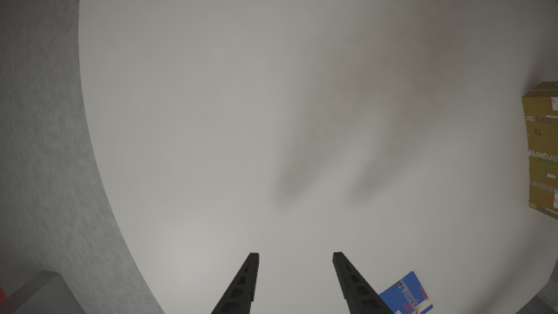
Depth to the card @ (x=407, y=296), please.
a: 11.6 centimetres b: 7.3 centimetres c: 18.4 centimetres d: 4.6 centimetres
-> c
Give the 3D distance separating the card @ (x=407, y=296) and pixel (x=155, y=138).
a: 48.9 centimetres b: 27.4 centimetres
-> b
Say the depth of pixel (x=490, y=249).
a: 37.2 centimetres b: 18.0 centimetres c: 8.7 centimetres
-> b
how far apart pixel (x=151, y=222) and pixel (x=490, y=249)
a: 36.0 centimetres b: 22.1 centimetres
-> a
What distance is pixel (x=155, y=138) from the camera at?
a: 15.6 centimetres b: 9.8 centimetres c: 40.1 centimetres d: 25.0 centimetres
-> a
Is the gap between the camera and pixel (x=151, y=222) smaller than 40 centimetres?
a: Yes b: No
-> a
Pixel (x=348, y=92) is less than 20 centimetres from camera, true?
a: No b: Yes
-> b
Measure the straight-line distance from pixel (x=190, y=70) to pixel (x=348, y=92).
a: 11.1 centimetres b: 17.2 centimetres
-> a
